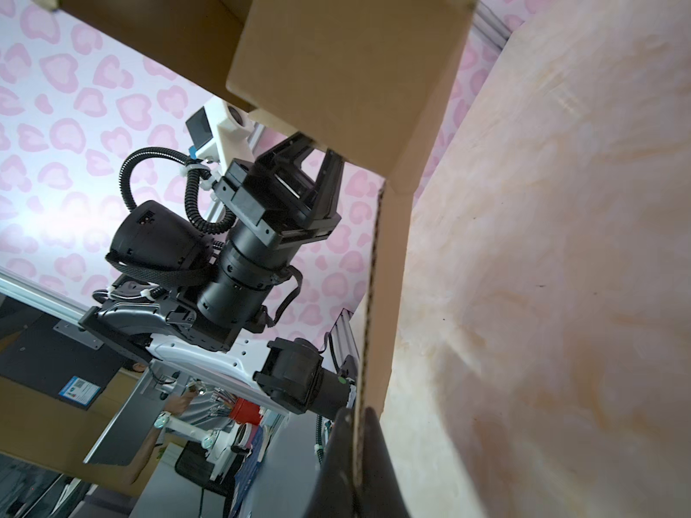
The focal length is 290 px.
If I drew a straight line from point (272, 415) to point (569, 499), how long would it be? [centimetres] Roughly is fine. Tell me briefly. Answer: The direct distance between point (272, 415) and point (569, 499) works out to 84 cm.
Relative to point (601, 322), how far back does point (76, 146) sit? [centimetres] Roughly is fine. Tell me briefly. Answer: Compared with point (601, 322), point (76, 146) is farther from the lens by 45 cm.
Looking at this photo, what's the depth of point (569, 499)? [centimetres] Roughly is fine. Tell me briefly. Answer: The depth of point (569, 499) is 16 cm.
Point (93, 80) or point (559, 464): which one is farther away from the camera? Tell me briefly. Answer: When point (93, 80) and point (559, 464) are compared by camera distance, the farther is point (93, 80).
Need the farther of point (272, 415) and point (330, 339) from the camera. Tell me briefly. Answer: Of point (272, 415) and point (330, 339), the one farther from the camera is point (272, 415).
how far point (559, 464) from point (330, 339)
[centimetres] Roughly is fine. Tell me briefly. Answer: Between point (559, 464) and point (330, 339), the distance is 50 cm.
